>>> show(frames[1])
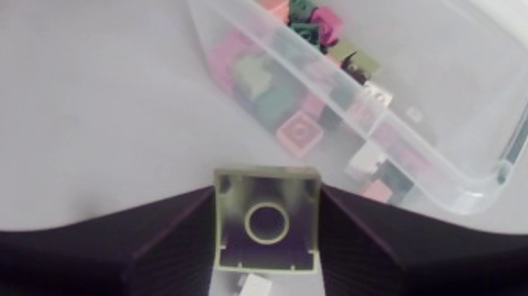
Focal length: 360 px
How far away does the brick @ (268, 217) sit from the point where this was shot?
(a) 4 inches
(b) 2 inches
(a)
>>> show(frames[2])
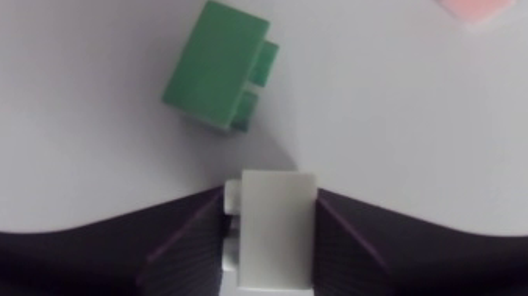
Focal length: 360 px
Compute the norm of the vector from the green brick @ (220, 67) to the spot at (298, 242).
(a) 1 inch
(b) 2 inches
(b)
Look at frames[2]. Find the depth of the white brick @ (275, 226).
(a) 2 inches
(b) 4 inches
(b)
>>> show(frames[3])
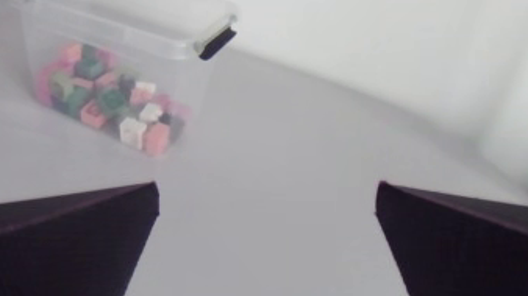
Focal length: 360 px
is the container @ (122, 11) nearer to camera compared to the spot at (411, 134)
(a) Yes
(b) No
(a)
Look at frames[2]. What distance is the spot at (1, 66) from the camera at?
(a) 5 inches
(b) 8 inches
(a)
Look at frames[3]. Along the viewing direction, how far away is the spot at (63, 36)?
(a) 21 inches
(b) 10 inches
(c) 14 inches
(c)
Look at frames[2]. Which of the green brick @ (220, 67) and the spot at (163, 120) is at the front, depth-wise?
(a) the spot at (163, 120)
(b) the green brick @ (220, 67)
(b)
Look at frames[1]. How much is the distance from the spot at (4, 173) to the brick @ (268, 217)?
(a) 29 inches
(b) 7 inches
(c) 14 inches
(c)
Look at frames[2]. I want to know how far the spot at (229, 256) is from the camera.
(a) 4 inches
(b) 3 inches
(a)
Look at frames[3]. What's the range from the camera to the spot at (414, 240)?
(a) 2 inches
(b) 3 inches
(b)
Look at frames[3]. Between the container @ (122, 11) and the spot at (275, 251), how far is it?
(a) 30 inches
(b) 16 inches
(b)
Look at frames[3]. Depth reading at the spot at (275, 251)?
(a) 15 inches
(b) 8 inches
(a)
